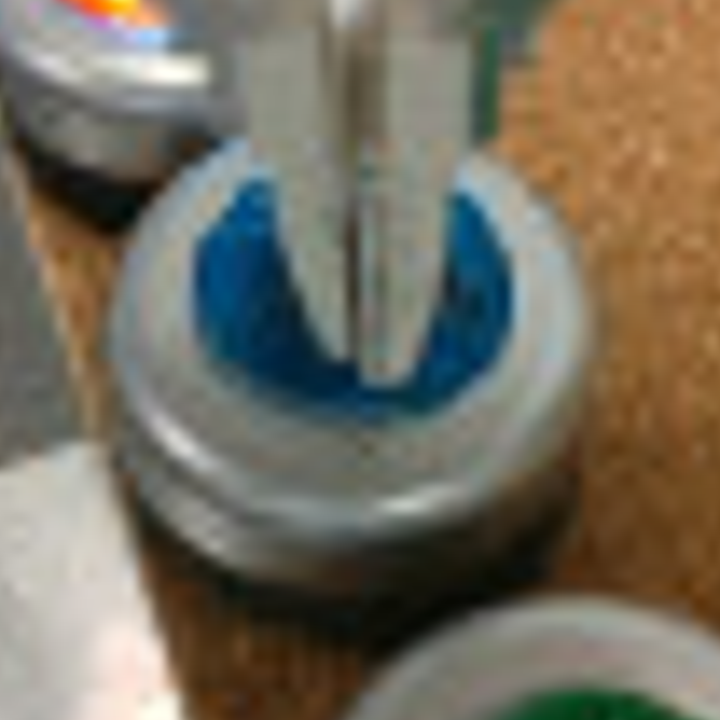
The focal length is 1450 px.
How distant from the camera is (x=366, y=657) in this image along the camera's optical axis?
7.92 inches

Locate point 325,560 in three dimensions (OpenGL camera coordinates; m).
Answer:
(-0.004, -0.025, -0.183)

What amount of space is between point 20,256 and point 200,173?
1.143m

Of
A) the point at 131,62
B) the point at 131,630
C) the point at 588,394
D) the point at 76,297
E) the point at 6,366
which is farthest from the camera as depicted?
the point at 6,366

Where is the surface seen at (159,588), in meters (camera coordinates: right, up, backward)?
(-0.028, -0.032, -0.211)

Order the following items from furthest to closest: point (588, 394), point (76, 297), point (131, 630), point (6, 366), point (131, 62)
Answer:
point (6, 366), point (131, 630), point (76, 297), point (131, 62), point (588, 394)

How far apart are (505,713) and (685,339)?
3.39 inches

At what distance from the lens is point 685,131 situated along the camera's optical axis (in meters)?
0.250

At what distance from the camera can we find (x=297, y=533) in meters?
0.179

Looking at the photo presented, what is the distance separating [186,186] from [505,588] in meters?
0.071

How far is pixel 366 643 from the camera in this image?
199 mm

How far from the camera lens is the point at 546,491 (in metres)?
0.191

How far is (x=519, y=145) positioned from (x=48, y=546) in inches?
18.15

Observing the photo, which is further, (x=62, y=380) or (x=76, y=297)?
(x=62, y=380)

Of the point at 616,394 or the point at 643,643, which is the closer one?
the point at 643,643

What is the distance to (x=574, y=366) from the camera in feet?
0.612

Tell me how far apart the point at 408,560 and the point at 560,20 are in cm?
12.3

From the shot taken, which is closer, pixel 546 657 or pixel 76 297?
pixel 546 657

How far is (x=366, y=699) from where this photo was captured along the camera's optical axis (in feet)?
0.546

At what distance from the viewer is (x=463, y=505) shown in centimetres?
18.1

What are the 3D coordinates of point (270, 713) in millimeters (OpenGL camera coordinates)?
(-12, -47, -199)

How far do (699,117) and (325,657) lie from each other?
0.380ft

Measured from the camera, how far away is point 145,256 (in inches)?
7.62
